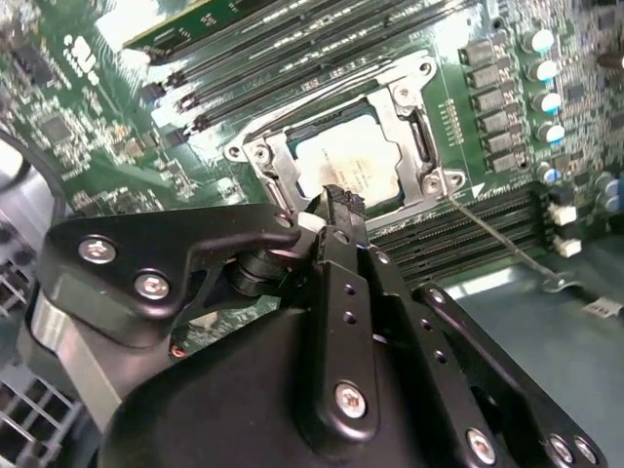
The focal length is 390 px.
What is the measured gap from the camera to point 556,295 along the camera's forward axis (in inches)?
7.60

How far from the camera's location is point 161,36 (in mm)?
139

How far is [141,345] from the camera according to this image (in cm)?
6.8

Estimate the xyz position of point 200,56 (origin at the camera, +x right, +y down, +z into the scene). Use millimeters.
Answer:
(-47, -75, 163)

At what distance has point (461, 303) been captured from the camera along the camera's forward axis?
215 mm

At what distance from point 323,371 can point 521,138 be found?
0.165 m

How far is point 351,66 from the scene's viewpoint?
0.544 feet

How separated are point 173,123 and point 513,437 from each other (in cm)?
17.2

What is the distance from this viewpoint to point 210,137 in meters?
0.184

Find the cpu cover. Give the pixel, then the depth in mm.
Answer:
(413,97), 169 mm

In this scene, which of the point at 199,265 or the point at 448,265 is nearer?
the point at 199,265

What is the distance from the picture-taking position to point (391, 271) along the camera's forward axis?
122 mm

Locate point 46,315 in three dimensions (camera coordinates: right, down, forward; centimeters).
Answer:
(-4.7, 1.5, 6.8)

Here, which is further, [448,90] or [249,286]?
[448,90]

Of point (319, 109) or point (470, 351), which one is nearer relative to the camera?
point (470, 351)

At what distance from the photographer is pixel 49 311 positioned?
67mm

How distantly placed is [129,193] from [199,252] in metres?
0.136

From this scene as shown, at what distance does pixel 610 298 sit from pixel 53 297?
0.705 feet

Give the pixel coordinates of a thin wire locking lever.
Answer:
(506,244)
